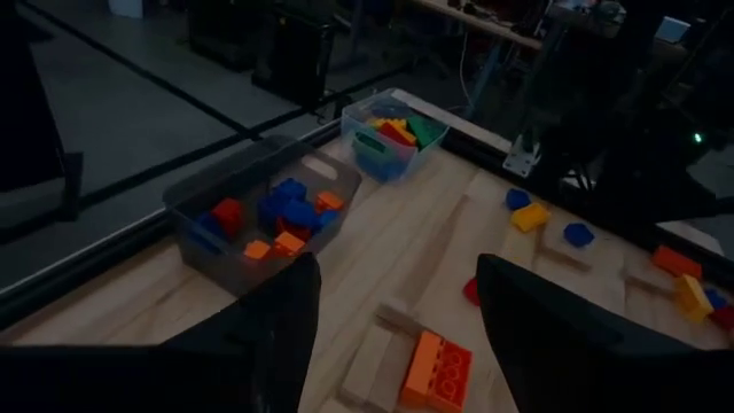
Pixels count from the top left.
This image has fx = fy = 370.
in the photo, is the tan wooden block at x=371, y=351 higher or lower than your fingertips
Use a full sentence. In the photo, the tan wooden block at x=371, y=351 appears lower than the fingertips.
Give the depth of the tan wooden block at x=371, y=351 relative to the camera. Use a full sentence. From the viewpoint of this photo, the tan wooden block at x=371, y=351 is 35.8 centimeters away.
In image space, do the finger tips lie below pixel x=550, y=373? No.
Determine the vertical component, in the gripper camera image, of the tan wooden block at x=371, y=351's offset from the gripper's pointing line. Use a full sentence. Seen from the wrist camera, the tan wooden block at x=371, y=351 sits off the gripper axis vertically, at 19.5 centimeters down.
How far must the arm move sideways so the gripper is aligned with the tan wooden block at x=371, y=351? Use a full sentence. The lateral move that lines the hand up with the tan wooden block at x=371, y=351 is 0.9 centimeters left.
